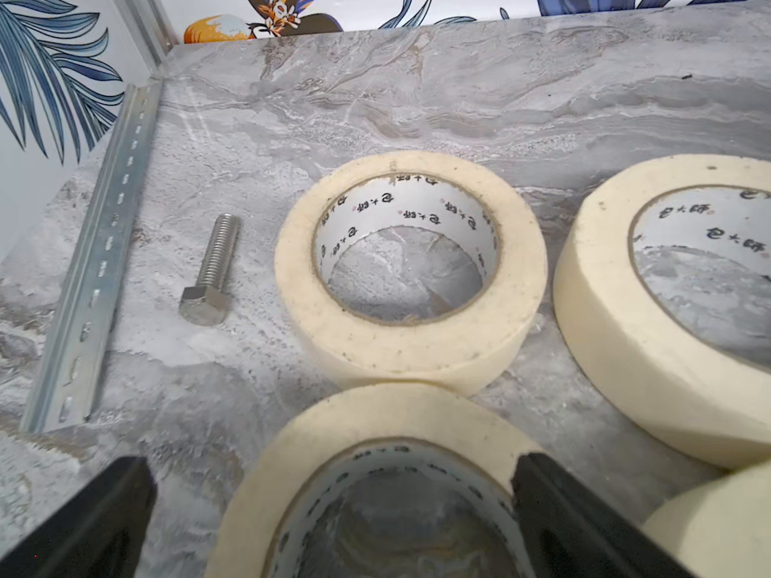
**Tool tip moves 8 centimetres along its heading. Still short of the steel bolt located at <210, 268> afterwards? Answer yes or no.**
yes

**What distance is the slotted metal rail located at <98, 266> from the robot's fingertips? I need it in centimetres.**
21.0 centimetres

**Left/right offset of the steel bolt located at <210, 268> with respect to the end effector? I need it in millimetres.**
64 millimetres to the left

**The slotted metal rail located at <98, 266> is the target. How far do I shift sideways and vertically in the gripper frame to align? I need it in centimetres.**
14.3 centimetres to the left / 2.8 centimetres down

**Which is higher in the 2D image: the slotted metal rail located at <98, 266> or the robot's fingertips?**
the slotted metal rail located at <98, 266>

